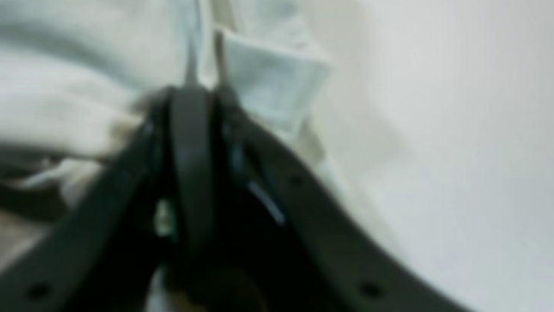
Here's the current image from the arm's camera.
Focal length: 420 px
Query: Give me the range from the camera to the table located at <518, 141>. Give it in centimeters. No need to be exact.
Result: About 12 cm
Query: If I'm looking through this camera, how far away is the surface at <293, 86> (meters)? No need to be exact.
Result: About 0.12 m
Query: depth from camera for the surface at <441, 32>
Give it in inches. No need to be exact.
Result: About 5 in
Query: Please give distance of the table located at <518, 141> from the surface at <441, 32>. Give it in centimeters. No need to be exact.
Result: About 4 cm
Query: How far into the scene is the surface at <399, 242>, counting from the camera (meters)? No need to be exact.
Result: About 0.11 m
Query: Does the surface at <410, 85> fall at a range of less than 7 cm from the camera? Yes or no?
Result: No
